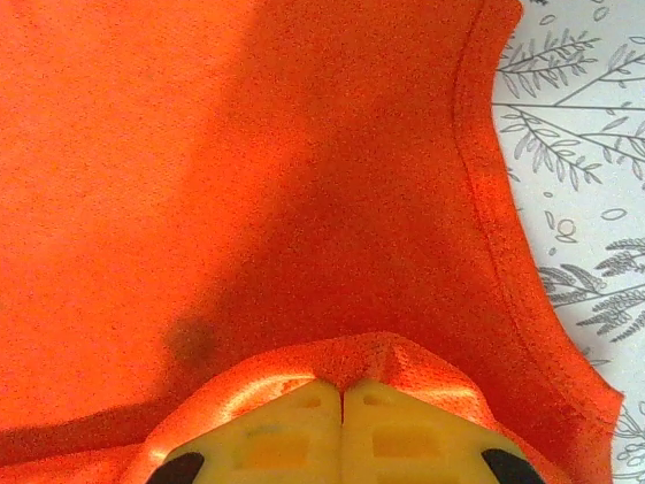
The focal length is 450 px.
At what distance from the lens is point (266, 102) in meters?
0.165

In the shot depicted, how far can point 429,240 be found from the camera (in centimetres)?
16.5

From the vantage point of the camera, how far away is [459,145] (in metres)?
0.157

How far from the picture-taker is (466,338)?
16.7 centimetres

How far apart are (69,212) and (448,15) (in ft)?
0.534

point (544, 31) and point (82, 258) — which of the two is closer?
point (544, 31)

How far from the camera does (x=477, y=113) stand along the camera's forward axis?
6.09 inches

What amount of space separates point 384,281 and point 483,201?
0.151 ft

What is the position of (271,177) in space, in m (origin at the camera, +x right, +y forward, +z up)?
(-0.019, 0.170, 0.024)

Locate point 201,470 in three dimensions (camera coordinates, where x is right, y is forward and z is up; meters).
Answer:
(-0.016, 0.061, -0.031)

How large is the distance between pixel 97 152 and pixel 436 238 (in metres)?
0.135

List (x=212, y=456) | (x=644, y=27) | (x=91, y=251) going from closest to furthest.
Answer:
(x=212, y=456) → (x=644, y=27) → (x=91, y=251)

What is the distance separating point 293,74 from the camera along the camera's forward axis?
0.531 feet

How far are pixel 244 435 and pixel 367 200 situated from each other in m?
0.109

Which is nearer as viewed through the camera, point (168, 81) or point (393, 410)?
point (393, 410)

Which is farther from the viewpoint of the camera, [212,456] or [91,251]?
[91,251]

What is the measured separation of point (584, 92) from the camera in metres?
0.149

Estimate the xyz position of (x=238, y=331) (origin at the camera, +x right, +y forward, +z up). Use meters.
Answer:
(-0.033, 0.181, -0.036)

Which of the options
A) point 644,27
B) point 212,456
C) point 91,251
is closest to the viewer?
point 212,456

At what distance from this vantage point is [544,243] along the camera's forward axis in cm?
16.1

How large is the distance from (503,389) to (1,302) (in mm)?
207

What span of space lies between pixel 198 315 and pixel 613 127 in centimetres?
16.9

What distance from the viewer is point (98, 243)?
0.602 ft
